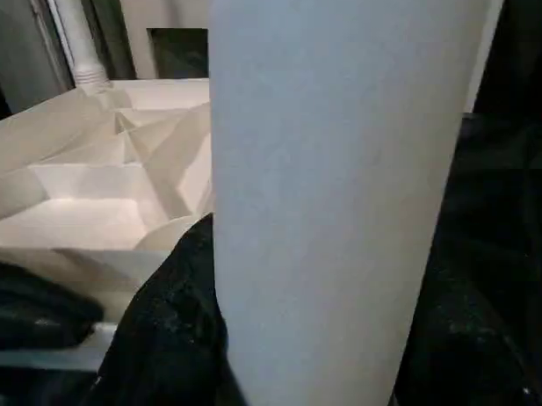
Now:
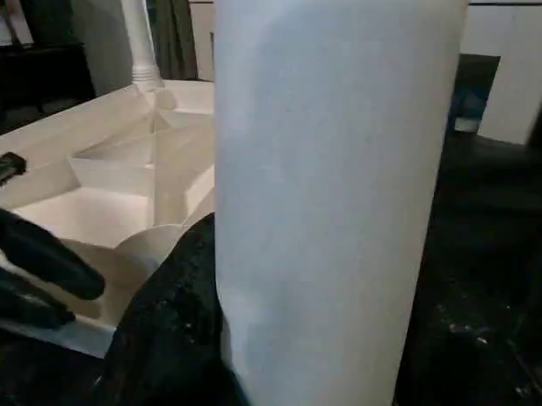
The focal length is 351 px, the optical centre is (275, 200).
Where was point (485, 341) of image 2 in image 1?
on the gripper
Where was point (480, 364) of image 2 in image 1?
on the gripper
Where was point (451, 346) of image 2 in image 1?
on the gripper
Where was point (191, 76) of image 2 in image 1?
[124, 78]
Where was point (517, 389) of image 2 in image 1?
on the gripper
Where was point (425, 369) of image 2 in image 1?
on the gripper
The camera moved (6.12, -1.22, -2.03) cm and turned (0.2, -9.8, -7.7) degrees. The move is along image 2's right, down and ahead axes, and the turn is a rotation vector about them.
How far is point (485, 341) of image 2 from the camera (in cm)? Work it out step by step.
Same point in image 1: it moves with the camera, so can't triangulate
Depth by eye ~ 6.1 cm
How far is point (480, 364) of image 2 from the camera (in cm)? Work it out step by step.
Same point in image 1: it moves with the camera, so can't triangulate
Depth by eye ~ 6.1 cm
